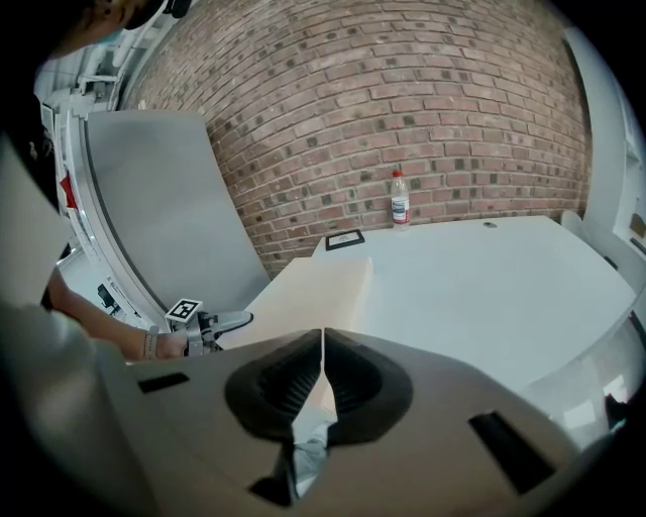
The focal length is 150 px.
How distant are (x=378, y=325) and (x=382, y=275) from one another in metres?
0.16

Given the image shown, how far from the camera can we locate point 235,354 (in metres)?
0.07

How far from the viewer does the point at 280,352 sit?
0.242ft

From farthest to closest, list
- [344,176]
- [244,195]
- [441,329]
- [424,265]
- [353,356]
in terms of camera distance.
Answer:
[244,195], [344,176], [424,265], [441,329], [353,356]

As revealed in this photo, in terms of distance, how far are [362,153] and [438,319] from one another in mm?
568

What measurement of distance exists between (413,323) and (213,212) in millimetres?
759

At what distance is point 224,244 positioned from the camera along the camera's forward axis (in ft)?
1.93

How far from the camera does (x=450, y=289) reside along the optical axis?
0.977ft

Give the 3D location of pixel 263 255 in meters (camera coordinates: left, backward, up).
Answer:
(0.352, -0.876, 0.000)

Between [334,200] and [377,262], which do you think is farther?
[334,200]

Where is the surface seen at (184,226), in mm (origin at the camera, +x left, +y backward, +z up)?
(484, -420, 102)

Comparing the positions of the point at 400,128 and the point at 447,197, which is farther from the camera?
the point at 447,197

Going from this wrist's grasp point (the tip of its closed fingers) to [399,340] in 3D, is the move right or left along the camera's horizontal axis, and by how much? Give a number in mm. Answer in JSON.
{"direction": "right", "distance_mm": 148}

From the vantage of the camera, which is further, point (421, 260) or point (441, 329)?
point (421, 260)

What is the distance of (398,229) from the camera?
1.865ft

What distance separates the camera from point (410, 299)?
12.44 inches

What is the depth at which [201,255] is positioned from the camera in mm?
481

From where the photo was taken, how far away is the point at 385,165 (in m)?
0.50

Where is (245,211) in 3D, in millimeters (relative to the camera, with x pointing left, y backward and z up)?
(404, -734, 232)

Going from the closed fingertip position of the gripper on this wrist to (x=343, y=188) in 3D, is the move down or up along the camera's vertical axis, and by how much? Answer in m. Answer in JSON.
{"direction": "up", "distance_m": 0.325}

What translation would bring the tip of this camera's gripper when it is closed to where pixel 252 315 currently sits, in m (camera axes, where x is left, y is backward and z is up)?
(0.140, -0.186, -0.072)

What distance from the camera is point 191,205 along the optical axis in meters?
0.44

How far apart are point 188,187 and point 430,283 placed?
837mm

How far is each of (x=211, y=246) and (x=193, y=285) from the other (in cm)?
16.6

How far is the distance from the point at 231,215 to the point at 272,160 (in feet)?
1.01

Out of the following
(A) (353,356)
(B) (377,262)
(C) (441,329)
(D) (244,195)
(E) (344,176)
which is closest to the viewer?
(A) (353,356)

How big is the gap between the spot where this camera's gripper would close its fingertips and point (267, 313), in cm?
22.1
